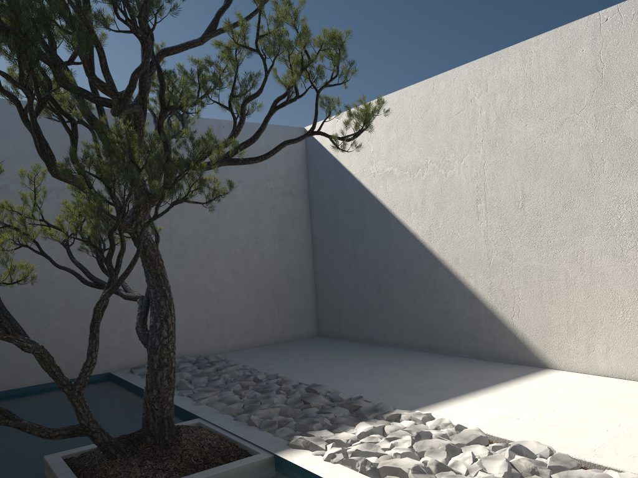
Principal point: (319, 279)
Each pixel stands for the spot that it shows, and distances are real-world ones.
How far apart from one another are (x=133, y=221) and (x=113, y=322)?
3096 millimetres

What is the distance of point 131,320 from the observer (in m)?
5.90

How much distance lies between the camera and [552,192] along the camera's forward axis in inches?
177

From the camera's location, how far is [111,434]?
3.78 metres

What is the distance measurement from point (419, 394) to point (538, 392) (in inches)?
32.9

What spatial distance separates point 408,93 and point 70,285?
156 inches

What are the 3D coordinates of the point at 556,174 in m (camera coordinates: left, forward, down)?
(-1.92, 4.46, -0.85)

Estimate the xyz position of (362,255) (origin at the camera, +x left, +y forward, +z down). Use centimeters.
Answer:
(-52, 648, -28)

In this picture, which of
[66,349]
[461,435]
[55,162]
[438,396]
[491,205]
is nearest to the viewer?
[55,162]

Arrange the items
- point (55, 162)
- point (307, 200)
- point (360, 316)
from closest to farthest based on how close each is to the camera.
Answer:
point (55, 162) → point (360, 316) → point (307, 200)

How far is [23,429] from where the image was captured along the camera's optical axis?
110 inches

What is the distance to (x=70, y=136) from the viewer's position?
2.72 m

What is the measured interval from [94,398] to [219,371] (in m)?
1.16

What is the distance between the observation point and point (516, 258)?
482cm

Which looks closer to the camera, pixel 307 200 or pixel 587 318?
pixel 587 318

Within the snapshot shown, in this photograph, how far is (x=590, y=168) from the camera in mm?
4239

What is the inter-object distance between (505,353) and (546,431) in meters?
1.89

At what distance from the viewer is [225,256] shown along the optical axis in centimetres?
655

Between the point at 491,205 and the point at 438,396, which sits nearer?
the point at 438,396

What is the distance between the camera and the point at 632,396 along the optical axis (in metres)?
3.70

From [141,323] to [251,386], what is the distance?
5.48 ft

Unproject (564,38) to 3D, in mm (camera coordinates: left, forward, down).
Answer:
(-1922, 4320, -1884)

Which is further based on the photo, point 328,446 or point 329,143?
point 329,143
